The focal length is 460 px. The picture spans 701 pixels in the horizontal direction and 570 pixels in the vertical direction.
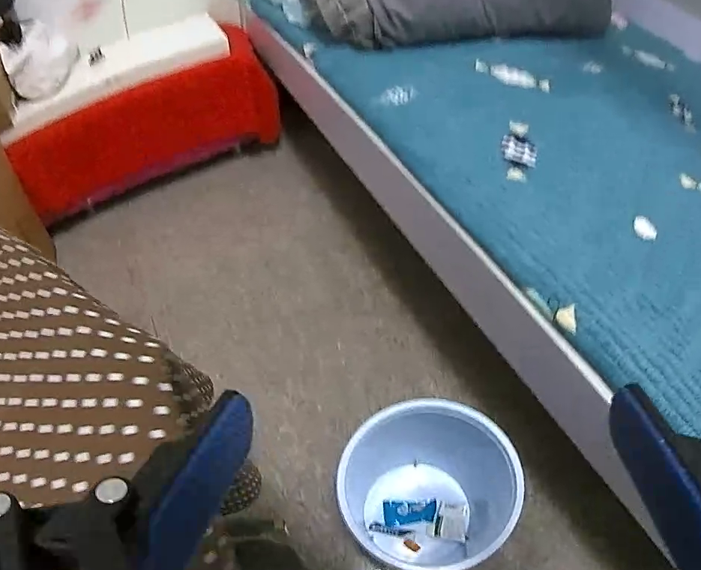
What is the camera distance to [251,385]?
0.941m

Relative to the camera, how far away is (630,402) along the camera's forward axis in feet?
0.303

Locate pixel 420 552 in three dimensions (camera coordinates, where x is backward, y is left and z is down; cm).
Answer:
(-71.0, -10.4, 47.3)

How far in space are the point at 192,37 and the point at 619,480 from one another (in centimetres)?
140.9

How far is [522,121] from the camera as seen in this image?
77.1 cm

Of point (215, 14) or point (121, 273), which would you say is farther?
point (215, 14)

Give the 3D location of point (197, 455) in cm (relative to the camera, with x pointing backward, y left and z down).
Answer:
(-9.1, 3.4, 3.6)

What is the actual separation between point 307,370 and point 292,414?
10.4 centimetres

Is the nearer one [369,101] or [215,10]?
[369,101]

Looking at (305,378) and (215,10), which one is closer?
(305,378)

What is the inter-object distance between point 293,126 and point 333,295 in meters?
0.707

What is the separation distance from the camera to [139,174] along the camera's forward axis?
121.1cm

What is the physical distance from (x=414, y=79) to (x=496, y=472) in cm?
73.7

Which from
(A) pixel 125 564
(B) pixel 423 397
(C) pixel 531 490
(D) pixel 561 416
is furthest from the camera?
(B) pixel 423 397

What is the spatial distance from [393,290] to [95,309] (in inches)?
35.24

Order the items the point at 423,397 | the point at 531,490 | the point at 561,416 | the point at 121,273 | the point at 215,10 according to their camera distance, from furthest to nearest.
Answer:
the point at 215,10
the point at 121,273
the point at 423,397
the point at 531,490
the point at 561,416

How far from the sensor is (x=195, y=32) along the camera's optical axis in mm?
1146

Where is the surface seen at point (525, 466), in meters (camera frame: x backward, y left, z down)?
(-0.807, -0.331, 0.362)

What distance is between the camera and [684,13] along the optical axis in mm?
1012

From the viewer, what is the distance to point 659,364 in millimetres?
454

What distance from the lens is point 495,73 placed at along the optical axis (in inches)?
35.09

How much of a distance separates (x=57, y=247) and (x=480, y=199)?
120.9 cm

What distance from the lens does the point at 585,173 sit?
2.223 feet
